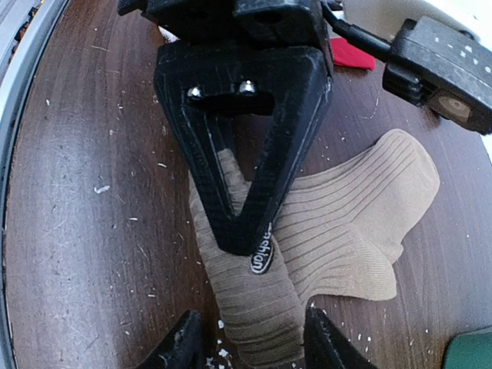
If the picture were gradually cropped from its right side, which of the tan sock at 346,218 or the small dark oval label at 262,257 would survive longer?
the small dark oval label

If the photo were rotated a quarter turn counterclockwise, would the tan sock at 346,218 end up nearer the top or bottom?
top

